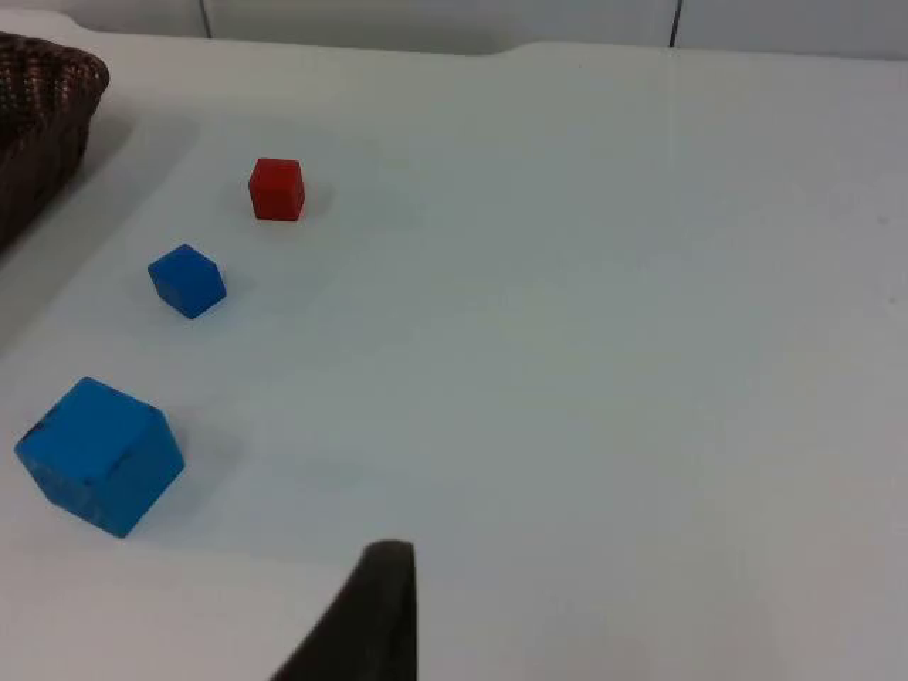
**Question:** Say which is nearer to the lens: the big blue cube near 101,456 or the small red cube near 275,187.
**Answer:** The big blue cube

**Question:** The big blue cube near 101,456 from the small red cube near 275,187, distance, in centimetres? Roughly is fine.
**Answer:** 23 centimetres

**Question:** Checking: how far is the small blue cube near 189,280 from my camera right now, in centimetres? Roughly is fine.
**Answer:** 52 centimetres

